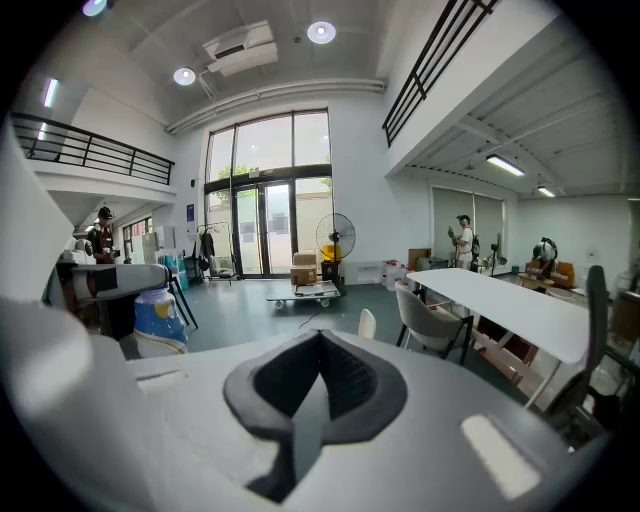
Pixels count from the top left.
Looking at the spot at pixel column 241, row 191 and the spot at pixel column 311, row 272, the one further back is the spot at pixel column 241, row 191.
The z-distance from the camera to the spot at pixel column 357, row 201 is 3.34 m.
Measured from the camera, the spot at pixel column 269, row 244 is 3.85 m away.
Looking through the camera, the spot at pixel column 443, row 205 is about 3.36 m away.
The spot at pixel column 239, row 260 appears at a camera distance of 3.93 m.
